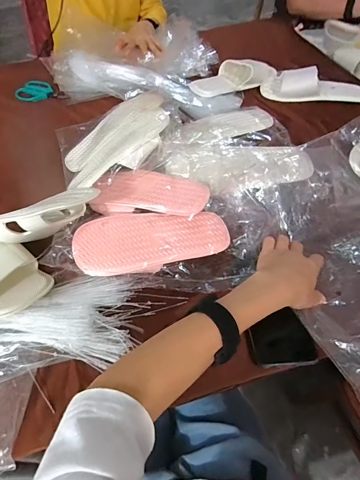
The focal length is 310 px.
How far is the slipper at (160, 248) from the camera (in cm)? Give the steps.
Edge pixels: (71, 249), (229, 233)
Real size parallel to the image plane ≈ 24.1 cm
Size in pixels = √((229 - 71)² + (249 - 233)²) = 159 px
Distance = focal length · real size / size in pixels = 310 · 24.1 / 159 = 47.0 cm
